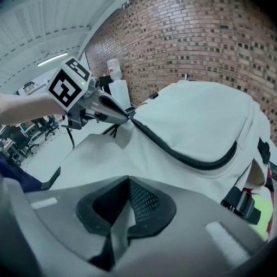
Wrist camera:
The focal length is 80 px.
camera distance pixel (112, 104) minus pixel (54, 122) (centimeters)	-189.9
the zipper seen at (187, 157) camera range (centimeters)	12.0
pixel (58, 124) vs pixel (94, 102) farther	pixel (58, 124)
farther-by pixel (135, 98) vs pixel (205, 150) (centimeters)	164.9
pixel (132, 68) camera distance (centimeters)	129.4
